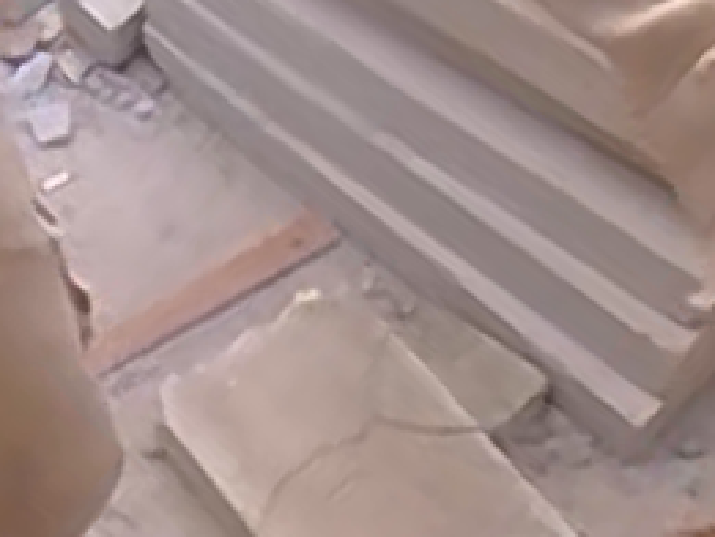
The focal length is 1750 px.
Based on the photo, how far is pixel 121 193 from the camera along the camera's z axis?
1.67m

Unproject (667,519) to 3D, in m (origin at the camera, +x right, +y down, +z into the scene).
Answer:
(0.256, 0.207, 1.486)

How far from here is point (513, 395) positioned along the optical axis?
1.52 meters

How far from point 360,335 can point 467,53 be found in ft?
0.86

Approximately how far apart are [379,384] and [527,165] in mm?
219

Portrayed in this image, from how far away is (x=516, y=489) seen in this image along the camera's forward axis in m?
1.41

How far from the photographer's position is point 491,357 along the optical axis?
152.7 centimetres

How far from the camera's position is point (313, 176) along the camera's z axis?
1.60 metres

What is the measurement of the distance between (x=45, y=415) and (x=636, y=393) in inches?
27.42

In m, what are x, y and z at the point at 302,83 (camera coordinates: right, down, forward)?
(-0.048, -0.162, 1.528)

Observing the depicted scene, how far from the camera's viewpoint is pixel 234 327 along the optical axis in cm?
155.0

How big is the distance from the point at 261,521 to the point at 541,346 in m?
0.28

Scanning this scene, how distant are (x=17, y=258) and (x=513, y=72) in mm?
618

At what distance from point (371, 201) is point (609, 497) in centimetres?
32.5

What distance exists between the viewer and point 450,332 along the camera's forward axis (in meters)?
1.56

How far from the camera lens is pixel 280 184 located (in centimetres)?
164.5

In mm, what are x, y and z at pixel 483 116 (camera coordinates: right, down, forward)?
(101, -122, 1405)

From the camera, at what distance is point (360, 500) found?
54.93 inches
